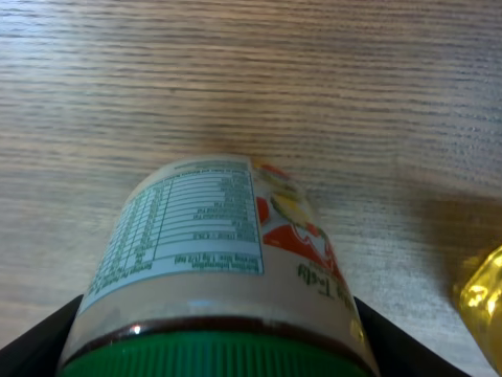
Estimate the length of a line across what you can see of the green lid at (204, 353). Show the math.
True span ≈ 4.2 cm
Endpoints: (85, 353), (333, 353)
Span in the image = 333 - 85 = 248 px
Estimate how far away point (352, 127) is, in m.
0.130
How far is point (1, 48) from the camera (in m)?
0.131
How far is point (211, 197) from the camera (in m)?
0.082
